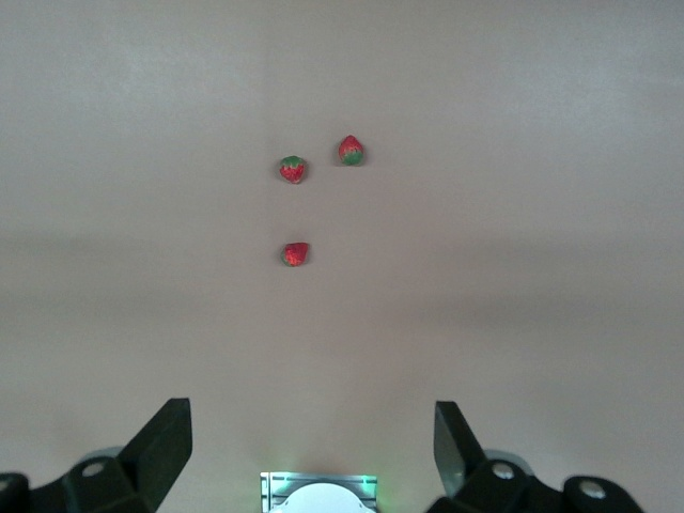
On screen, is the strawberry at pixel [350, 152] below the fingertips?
No.
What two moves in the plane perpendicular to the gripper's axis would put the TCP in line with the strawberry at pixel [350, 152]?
2.1cm right; 15.1cm up.
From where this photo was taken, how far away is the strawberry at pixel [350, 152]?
52.2cm.
